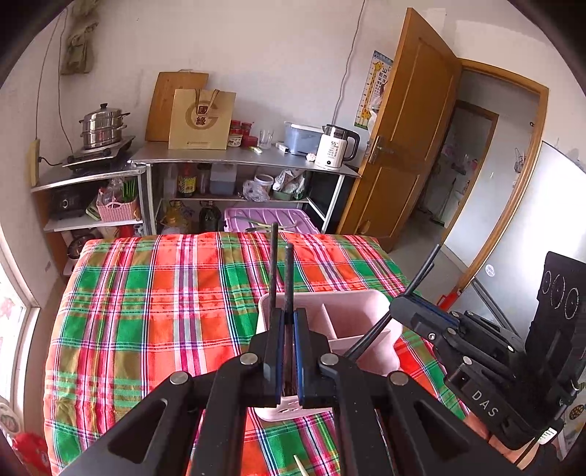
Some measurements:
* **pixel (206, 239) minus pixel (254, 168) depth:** -0.94 meters
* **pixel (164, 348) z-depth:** 0.26 meters
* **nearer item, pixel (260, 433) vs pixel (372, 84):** Pixel (260, 433)
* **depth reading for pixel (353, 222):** 1.47 meters
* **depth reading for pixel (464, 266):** 2.16 meters
